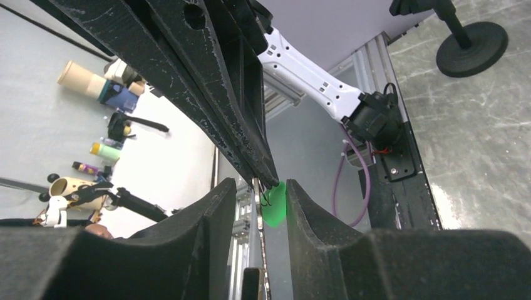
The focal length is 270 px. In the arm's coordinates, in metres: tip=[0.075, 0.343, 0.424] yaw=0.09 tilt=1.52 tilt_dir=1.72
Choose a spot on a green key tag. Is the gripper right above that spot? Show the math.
Green key tag: pixel (273, 198)
Going straight down, the gripper lands at: (488, 278)
Offset right in the picture ~ 0.015 m, ignoring height (the point only appears left of the landing spot because of the viewpoint)
Offset up in the picture ~ -0.015 m, ignoring height (the point only appears above the landing spot because of the viewpoint)
Picture right, in the arm's axes = (cos(yaw), sin(yaw)) = (cos(0.09), sin(0.09)) = (0.996, 0.090)
Picture up, in the arm's axes = (-sin(yaw), cos(yaw)) = (-0.090, 0.996)
Move = offset right * picture right + offset up * picture up = 0.015 * (0.996, 0.090) + (-0.015) * (-0.090, 0.996) = (0.016, -0.014) m
Target = tip + move = (0.075, 0.343) + (0.016, -0.014) = (0.091, 0.329) m
Length of the move = sqrt(0.016**2 + (-0.014)**2) = 0.021 m
Lined up (within 0.02 m)? 0.021 >= 0.02, so no
